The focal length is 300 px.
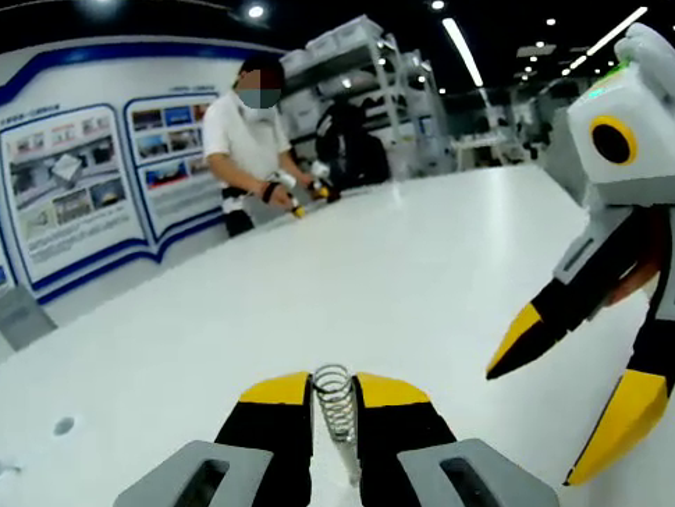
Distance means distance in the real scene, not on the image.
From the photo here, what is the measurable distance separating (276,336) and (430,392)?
0.728 ft

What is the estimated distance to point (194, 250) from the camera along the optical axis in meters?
2.152

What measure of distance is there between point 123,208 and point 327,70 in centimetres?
200.6

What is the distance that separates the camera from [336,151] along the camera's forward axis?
226.5 cm

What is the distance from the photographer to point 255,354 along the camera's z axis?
0.345m

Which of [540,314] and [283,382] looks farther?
[540,314]

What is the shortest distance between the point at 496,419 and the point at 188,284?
0.734 metres

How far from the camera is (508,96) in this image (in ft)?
15.278

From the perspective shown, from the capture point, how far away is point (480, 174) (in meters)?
1.150

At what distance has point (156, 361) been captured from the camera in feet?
1.183

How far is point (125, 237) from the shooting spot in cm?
166.5

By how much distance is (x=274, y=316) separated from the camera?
1.417 feet

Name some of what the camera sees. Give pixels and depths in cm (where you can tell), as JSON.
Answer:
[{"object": "small spring", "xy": [336, 401]}, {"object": "person", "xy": [247, 144], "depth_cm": 128.3}]

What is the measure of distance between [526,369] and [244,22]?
368.0 centimetres

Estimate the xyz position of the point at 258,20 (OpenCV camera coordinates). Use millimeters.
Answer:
(-907, -2700, 2548)

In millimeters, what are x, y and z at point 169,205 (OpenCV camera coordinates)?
(-1277, -350, 1957)

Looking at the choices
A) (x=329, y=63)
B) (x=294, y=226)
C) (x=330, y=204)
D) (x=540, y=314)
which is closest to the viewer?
(x=540, y=314)

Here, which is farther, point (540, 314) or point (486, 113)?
point (486, 113)
